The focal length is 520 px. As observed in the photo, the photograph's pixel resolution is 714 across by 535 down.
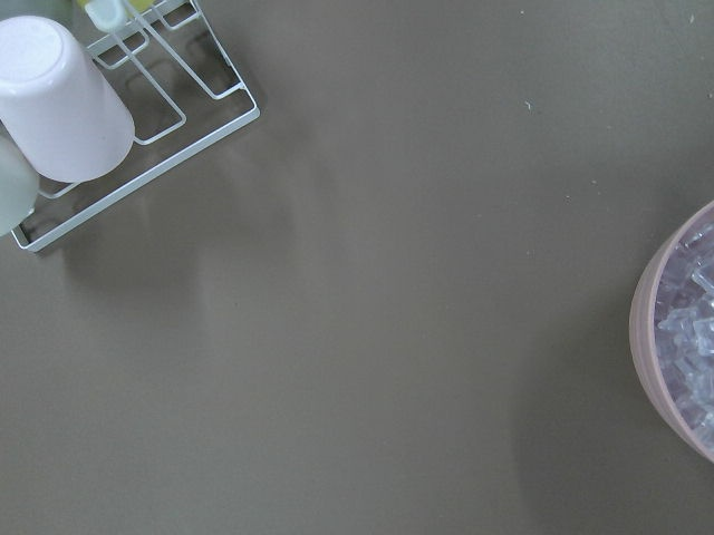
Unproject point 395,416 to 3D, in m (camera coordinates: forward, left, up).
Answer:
(0.409, -0.030, -0.115)

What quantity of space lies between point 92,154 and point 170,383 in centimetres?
18.7

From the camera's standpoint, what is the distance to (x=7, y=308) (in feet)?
1.416

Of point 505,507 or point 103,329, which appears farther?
point 103,329

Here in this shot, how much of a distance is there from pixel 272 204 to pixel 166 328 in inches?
5.27

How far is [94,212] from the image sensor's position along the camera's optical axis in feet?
1.434

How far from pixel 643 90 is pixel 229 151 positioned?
0.356 meters

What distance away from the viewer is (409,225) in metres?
0.430

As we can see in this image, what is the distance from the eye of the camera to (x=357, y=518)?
0.399m

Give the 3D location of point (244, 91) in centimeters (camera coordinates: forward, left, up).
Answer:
(44.8, 9.7, 15.4)

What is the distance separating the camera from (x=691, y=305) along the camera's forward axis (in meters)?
0.363

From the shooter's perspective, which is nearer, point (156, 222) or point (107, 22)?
point (107, 22)

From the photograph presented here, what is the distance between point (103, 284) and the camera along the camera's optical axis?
0.431 m

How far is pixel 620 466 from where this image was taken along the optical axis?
398 millimetres

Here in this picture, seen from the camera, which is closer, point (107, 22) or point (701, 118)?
point (107, 22)

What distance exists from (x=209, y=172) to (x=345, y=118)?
12.5cm

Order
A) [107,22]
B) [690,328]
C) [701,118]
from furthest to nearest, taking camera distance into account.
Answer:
[701,118]
[690,328]
[107,22]

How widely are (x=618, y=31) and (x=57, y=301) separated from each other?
0.529 m

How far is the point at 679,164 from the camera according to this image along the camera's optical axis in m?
0.429

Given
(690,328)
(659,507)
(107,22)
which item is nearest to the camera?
(107,22)

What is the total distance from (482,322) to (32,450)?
37.5cm

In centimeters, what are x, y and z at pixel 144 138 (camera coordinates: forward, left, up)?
(44.5, 18.3, 11.3)

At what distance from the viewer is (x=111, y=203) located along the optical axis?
1.440 ft
